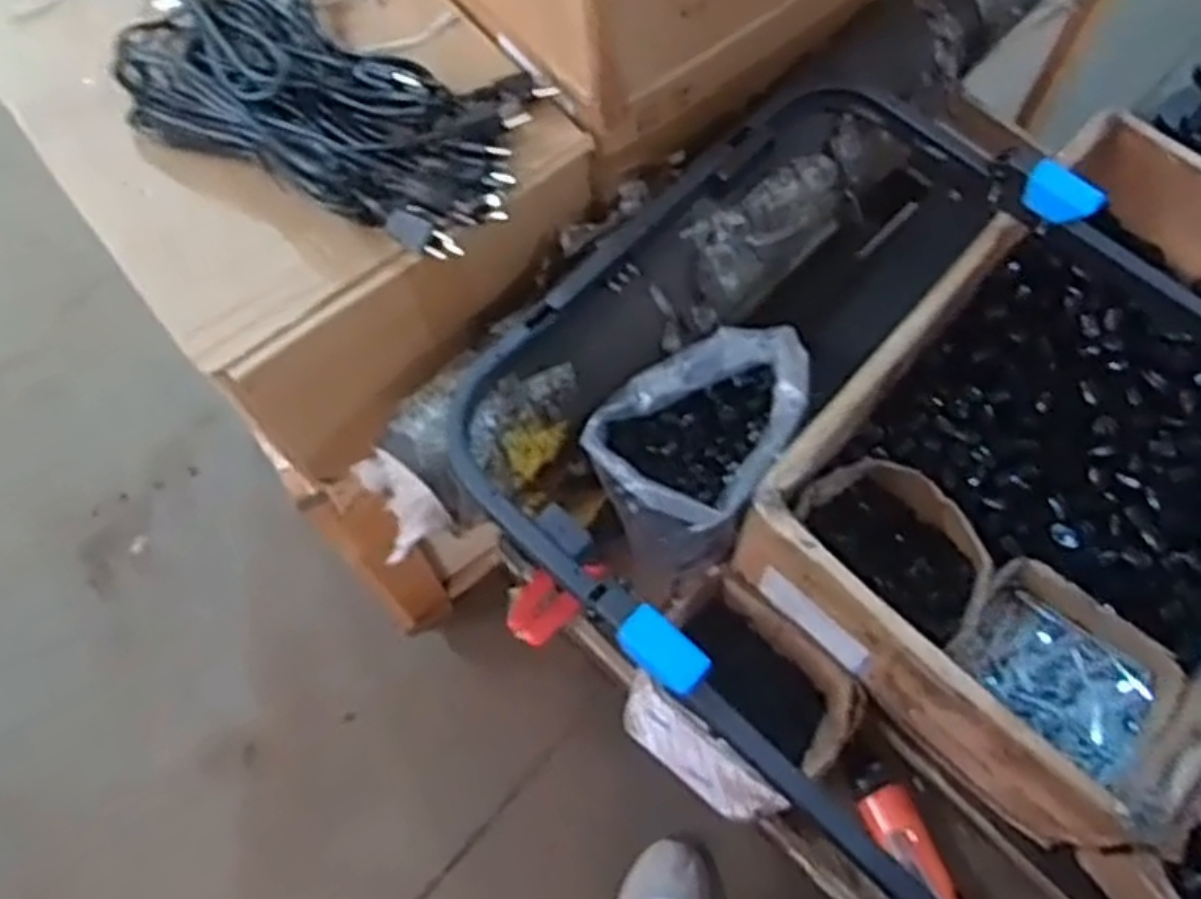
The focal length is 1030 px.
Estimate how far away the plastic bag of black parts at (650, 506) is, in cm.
88.8
